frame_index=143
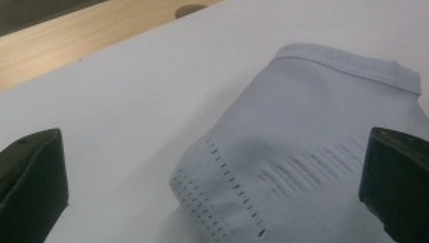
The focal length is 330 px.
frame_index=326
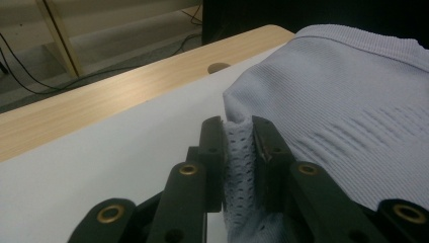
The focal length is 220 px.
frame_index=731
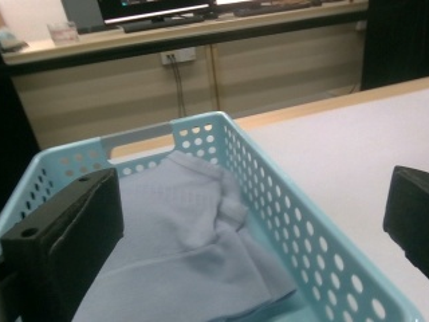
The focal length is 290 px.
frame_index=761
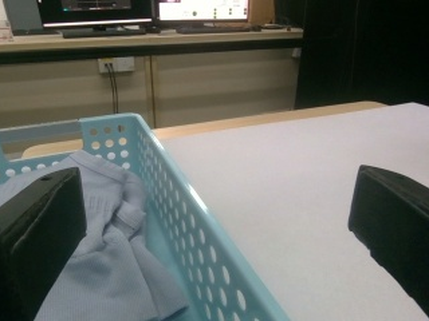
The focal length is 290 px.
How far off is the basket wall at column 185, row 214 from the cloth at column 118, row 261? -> 55 mm
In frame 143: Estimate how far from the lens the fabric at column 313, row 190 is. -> 134 mm
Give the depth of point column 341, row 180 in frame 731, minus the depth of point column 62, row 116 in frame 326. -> 61 mm
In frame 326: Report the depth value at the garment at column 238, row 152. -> 94 mm
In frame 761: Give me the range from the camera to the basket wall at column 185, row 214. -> 192 mm
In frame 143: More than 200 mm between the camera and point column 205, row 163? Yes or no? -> no
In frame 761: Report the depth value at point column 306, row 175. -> 378 mm
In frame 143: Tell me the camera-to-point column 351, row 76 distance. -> 178 mm
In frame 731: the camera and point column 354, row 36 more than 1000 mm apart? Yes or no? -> yes
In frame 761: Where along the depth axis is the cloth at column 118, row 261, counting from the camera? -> 189 mm
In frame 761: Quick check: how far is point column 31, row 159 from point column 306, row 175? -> 321 mm
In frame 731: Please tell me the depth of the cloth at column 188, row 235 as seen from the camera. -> 228 mm
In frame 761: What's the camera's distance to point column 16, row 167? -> 288 mm
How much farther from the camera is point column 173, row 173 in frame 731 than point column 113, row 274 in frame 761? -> 95 mm
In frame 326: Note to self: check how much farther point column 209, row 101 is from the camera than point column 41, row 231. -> 121 mm
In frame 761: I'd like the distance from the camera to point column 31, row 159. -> 291 mm
